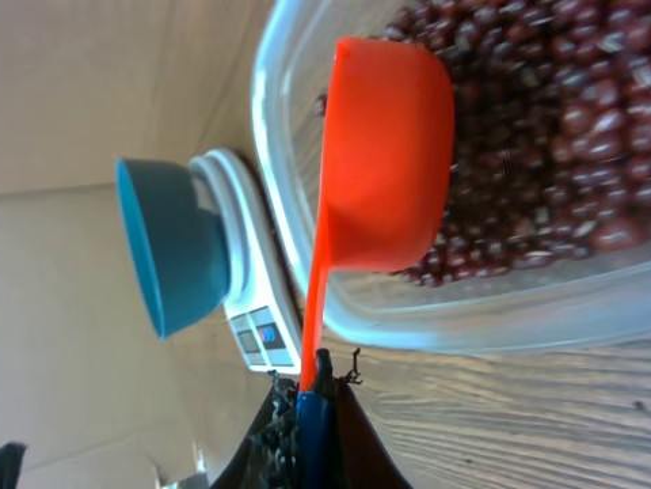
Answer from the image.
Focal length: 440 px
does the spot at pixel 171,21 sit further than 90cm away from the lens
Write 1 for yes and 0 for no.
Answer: 0
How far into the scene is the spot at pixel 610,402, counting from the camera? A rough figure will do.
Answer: about 15cm
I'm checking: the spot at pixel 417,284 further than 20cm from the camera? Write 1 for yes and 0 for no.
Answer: 0
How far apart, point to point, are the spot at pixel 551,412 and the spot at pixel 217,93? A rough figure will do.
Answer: about 40cm
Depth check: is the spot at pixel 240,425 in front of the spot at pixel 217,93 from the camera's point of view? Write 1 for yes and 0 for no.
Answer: 0
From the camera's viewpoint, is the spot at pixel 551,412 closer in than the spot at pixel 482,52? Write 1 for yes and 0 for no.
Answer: 0
